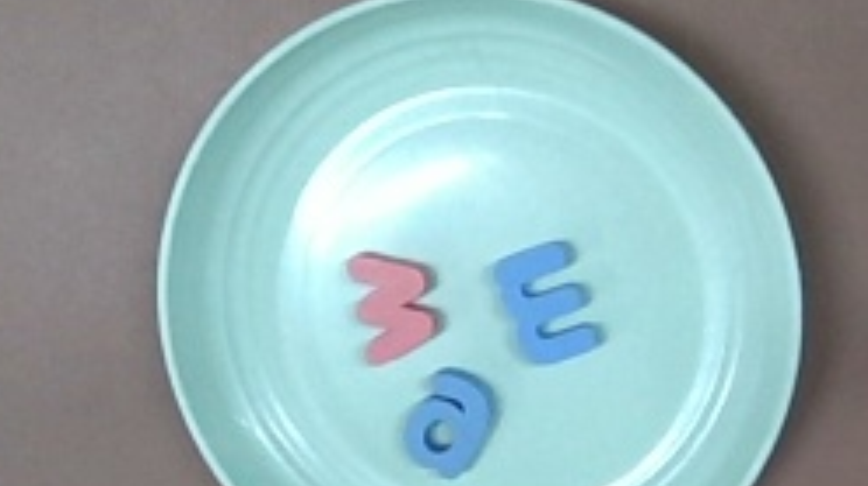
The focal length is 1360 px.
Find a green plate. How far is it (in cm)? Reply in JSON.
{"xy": [484, 260], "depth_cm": 43.3}
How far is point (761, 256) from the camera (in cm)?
41.3
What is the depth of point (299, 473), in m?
0.447
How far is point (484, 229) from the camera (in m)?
0.431
